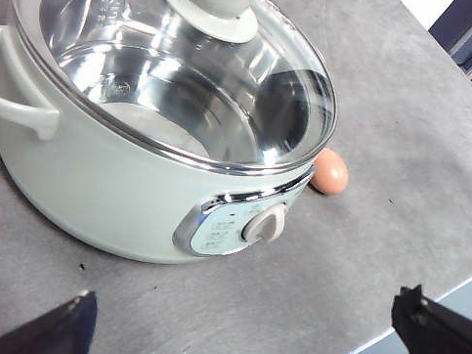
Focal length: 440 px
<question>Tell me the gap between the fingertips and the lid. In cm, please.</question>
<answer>32.1 cm</answer>
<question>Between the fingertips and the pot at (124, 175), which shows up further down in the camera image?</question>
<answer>the fingertips</answer>
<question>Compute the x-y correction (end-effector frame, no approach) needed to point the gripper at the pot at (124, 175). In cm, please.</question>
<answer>7.3 cm to the left / 0.2 cm up</answer>
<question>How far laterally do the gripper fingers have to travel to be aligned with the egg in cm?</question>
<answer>9.2 cm to the right</answer>
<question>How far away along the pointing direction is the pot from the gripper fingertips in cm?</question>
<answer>13.9 cm</answer>
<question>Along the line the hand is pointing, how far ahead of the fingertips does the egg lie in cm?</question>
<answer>37.3 cm</answer>
